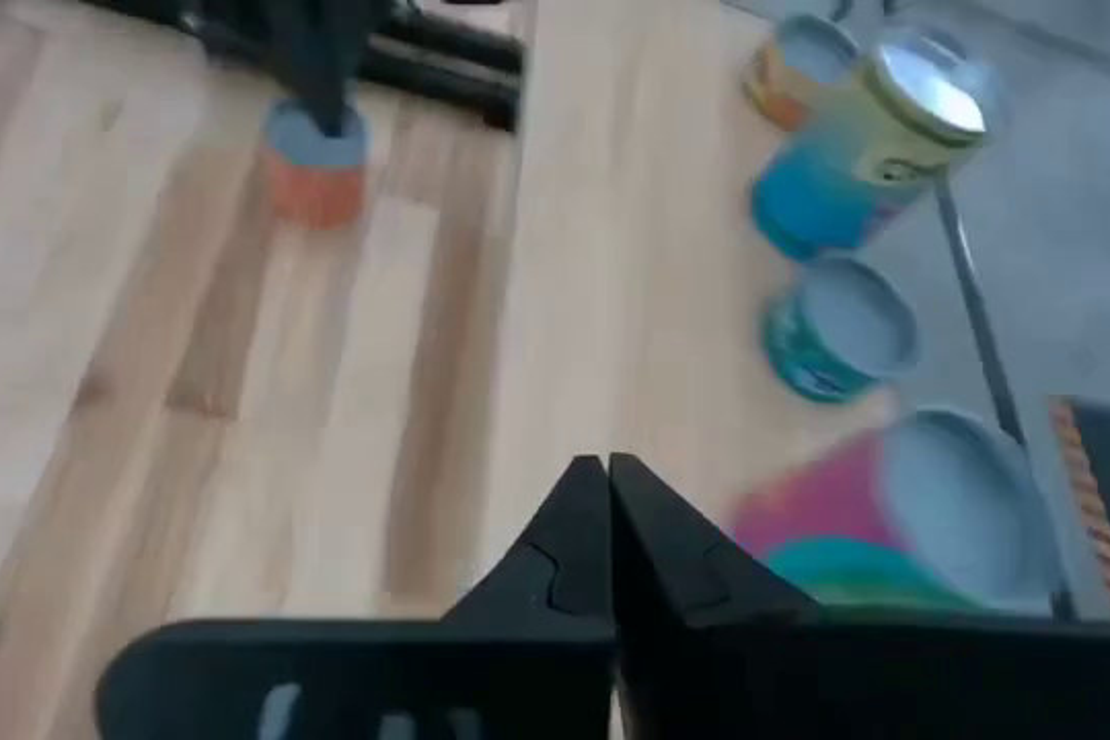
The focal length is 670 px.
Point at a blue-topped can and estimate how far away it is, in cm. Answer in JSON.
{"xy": [903, 122], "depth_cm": 27.1}
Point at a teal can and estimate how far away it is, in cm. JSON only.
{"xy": [839, 325], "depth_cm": 29.5}
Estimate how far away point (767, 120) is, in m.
0.390
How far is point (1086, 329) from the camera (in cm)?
193.8
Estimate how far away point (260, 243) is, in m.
0.426
